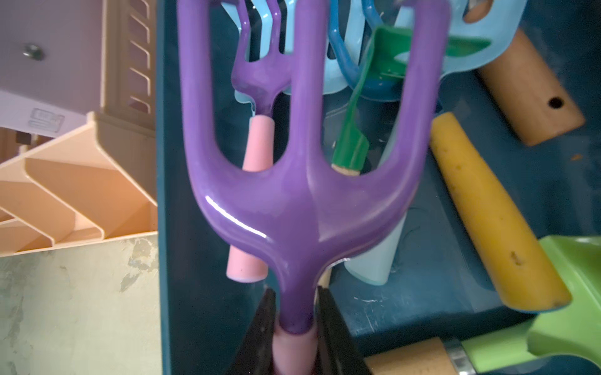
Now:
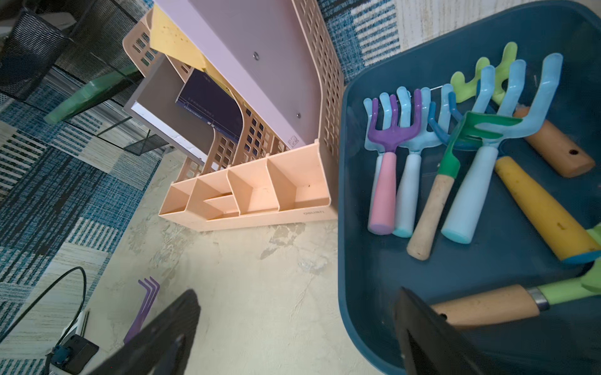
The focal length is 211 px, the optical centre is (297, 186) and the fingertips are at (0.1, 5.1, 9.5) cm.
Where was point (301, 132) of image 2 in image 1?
[61, 91]
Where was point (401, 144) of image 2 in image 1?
[284, 89]
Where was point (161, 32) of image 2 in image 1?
out of view
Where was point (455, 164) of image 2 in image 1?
[360, 144]
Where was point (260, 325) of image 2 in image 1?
out of view
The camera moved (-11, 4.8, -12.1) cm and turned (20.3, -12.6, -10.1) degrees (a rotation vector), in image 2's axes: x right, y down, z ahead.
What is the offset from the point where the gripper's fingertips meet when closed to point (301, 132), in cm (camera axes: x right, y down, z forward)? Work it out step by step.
Same point in image 1: (61, 91)
Lens distortion: small
With the camera's turn undone = (61, 91) rotated by (-20.3, 12.6, 10.1) degrees = (170, 154)
Parallax in x = 170 − 301 = -131 px
Pixels from centre = 170 − 297 = -127 px
Depth = (focal length × move right − pixels from centre × move ahead) ÷ parallax = (211 × (-11) − (-127) × (-12.1)) ÷ (-131) = (-2321 − 1536.7) ÷ (-131) = -3857.7 ÷ (-131) = 29.4 cm
Right of the camera ≈ 0.7 cm
Down from the camera ≈ -7.1 cm
Offset = (right, down, depth) − fingertips = (0.7, -7.1, 29.4) − (0.1, 5.1, 9.5) = (0.6, -12.2, 19.9) cm
Is that point where the fingertips would close? no
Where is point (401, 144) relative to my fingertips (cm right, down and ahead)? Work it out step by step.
Same point in image 1: (284, 89)
Lens distortion: small
With the camera's turn undone = (284, 89) rotated by (-20.3, 12.6, 10.1) degrees = (340, 172)
Parallax in x = 340 − 401 = -61 px
Pixels from centre = 340 − 297 = 43 px
Depth = (focal length × move right − pixels from centre × move ahead) ÷ parallax = (211 × (-11) − 43 × (-12.1)) ÷ (-61) = (-2321 − (-520.3)) ÷ (-61) = -1800.7 ÷ (-61) = 29.5 cm
Right of the camera ≈ 14.5 cm
Down from the camera ≈ -5.5 cm
Offset = (right, down, depth) − fingertips = (14.5, -5.5, 29.5) − (0.1, 5.1, 9.5) = (14.4, -10.6, 20.0) cm
Is that point where the fingertips would close? no
